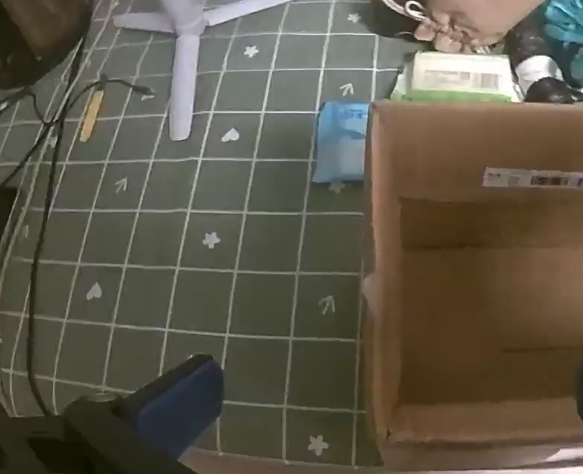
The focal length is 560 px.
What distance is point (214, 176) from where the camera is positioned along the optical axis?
467mm

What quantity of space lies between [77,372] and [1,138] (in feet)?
0.912

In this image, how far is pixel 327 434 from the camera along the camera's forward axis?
362mm

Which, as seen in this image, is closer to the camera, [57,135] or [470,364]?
[470,364]

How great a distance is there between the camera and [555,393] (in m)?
0.339

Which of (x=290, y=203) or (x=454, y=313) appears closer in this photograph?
(x=454, y=313)

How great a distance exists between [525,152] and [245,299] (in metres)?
0.231

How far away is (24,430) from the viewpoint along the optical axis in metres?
0.086

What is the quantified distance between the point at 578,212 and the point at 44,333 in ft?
1.393

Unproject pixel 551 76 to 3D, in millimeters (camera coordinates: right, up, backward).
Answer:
(211, 135, -409)

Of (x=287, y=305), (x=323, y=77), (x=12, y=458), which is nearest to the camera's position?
(x=12, y=458)

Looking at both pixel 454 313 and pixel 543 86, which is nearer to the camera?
pixel 454 313

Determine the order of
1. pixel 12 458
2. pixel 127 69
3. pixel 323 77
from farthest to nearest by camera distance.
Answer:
pixel 127 69 > pixel 323 77 > pixel 12 458

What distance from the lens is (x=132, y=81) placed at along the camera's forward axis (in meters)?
0.534

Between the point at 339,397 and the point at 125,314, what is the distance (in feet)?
0.596

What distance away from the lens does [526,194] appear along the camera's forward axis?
0.309m

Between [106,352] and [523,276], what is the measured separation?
32.6 cm

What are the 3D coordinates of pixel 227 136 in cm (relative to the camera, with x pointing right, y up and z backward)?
(-5.8, 8.7, -48.3)

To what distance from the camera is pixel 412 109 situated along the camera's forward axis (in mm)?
266

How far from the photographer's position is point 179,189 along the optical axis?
0.468m

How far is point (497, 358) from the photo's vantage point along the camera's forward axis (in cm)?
35.8

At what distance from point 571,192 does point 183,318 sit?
290 mm

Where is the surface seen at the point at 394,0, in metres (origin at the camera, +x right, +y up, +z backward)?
(0.090, 0.221, -0.476)
